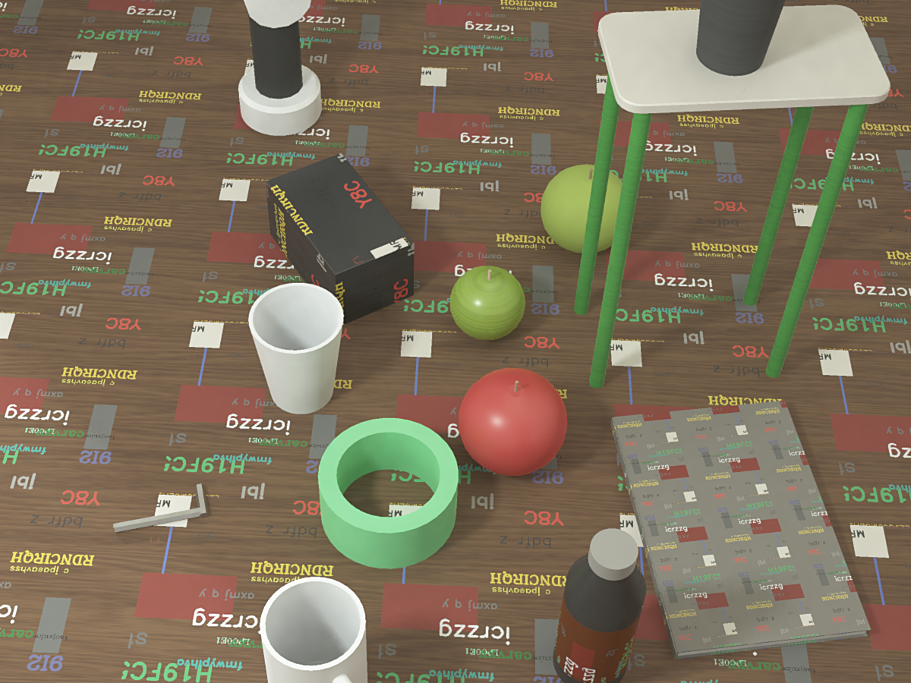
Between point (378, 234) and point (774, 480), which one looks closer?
point (774, 480)

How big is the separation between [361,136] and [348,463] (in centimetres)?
40.3

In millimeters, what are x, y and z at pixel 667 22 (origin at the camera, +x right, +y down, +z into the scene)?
(147, -221, 970)

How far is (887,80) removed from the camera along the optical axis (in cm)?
93.6

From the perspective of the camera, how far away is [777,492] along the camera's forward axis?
3.507 feet

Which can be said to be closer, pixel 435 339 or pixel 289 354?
pixel 289 354

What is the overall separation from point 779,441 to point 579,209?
10.17 inches

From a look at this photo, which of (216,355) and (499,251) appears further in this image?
(499,251)

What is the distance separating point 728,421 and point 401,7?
61.0 cm

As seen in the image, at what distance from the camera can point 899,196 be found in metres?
1.304

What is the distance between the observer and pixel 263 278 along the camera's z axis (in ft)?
3.973

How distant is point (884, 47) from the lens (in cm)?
145.0

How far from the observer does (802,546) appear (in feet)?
3.406

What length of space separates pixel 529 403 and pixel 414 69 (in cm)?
49.5

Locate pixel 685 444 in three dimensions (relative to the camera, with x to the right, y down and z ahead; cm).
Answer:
(18.0, 8.1, 109.6)

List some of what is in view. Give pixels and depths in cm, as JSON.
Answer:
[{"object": "hex key", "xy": [169, 517], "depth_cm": 104.2}]

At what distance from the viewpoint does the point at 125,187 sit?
1.278 meters

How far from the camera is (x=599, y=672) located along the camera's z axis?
0.943 m
